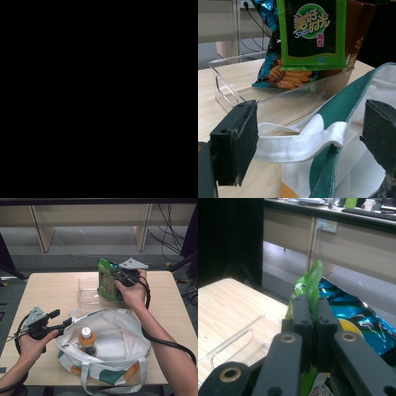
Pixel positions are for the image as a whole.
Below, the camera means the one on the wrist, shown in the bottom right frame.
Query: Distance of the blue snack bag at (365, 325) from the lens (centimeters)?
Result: 16.7 cm
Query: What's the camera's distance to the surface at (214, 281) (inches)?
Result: 55.9 in
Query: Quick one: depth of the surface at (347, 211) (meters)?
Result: 1.393 m
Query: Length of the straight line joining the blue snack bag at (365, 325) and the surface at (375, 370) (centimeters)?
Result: 11.9 cm
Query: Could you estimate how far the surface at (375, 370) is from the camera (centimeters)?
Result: 5.4 cm
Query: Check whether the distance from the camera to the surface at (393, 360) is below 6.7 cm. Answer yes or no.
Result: no
